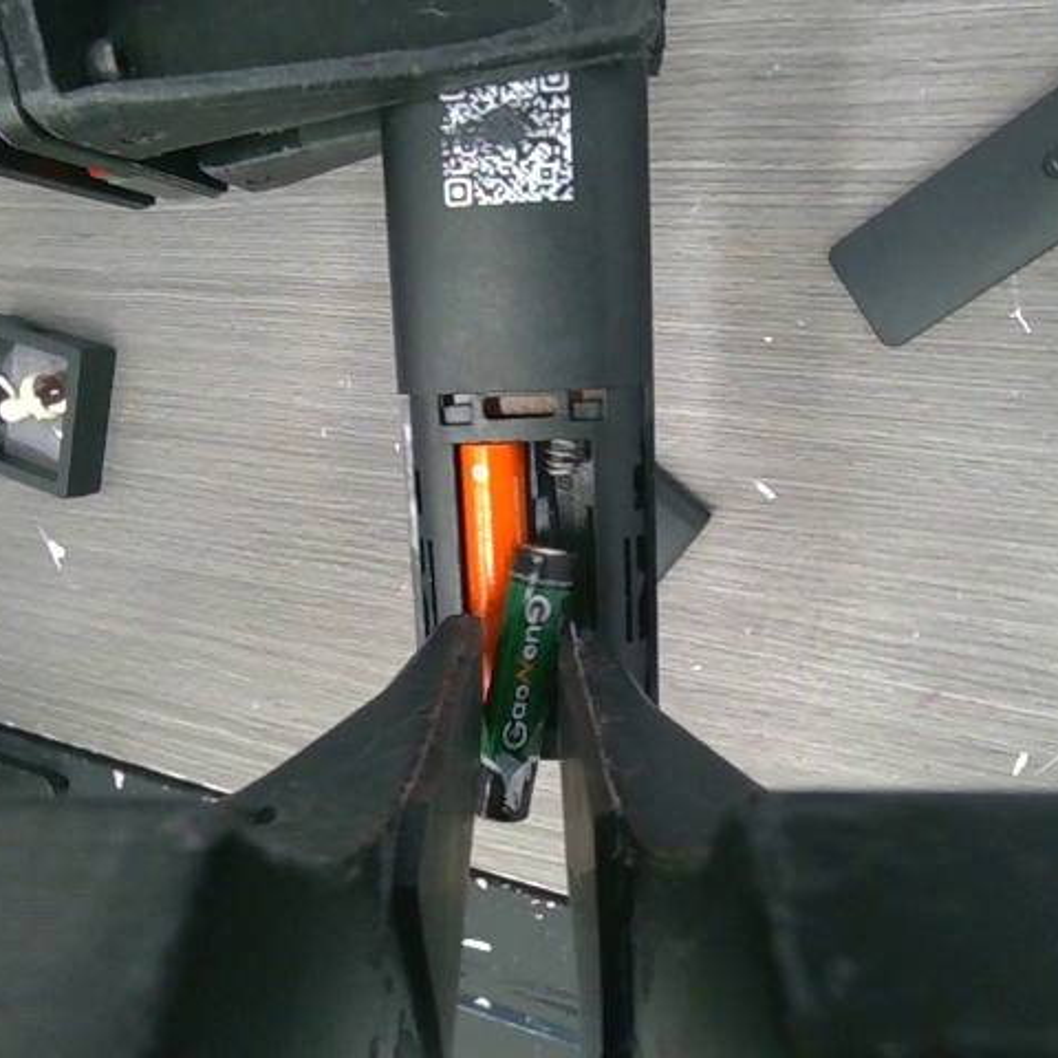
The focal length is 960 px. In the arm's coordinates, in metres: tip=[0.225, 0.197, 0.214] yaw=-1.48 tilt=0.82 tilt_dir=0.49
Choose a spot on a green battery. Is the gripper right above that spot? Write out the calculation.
Green battery: at (521, 695)
Spot straight below the gripper: (517, 639)
Gap right in the picture ≈ 0.002 m
Gap up in the picture ≈ -0.007 m
Picture right, in the arm's axes = (cos(yaw), sin(yaw)) = (cos(-1.48), sin(-1.48)) = (0.091, -0.996)
Picture up, in the arm's axes = (-sin(yaw), cos(yaw)) = (0.996, 0.091)
Move = gap right × picture right + gap up × picture up = 0.002 × (0.091, -0.996) + (-0.007) × (0.996, 0.091) = (-0.007, -0.003) m
Goal = tip + move = (0.225, 0.197) + (-0.007, -0.003) = (0.218, 0.194) m
Length of the move = √((-0.007)² + (-0.003)²) = 0.008 m
Lined up (within 0.02 m)? 0.008 < 0.02, so yes
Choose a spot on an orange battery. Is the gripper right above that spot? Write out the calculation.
Orange battery: at (494, 463)
Spot straight below the gripper: (517, 639)
Gap right in the picture ≈ -0.004 m
Gap up in the picture ≈ 0.027 m
Picture right, in the arm's axes = (cos(yaw), sin(yaw)) = (cos(-1.48), sin(-1.48)) = (0.091, -0.996)
Picture up, in the arm's axes = (-sin(yaw), cos(yaw)) = (0.996, 0.091)
Move = gap right × picture right + gap up × picture up = -0.004 × (0.091, -0.996) + 0.027 × (0.996, 0.091) = (0.027, 0.006) m
Goal = tip + move = (0.225, 0.197) + (0.027, 0.006) = (0.252, 0.203) m
Length of the move = √(0.027² + 0.006²) = 0.028 m
Lined up (within 0.02 m)? 0.028 ≥ 0.02, so no
